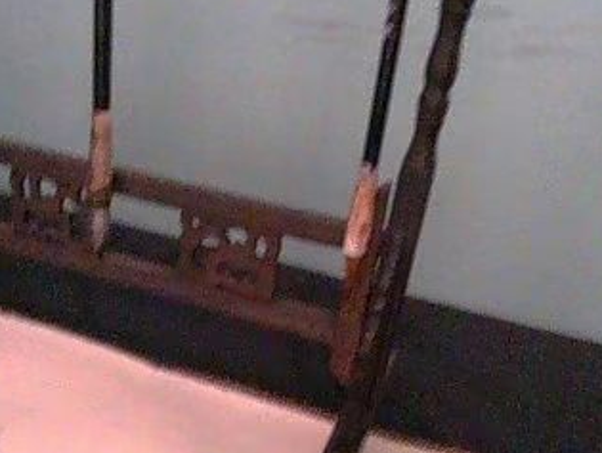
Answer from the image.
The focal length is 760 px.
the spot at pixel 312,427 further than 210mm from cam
Yes
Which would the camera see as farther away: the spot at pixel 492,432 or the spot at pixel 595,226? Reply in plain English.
The spot at pixel 595,226, it's more distant.
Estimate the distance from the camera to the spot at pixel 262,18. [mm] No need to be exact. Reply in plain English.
About 473mm from the camera.
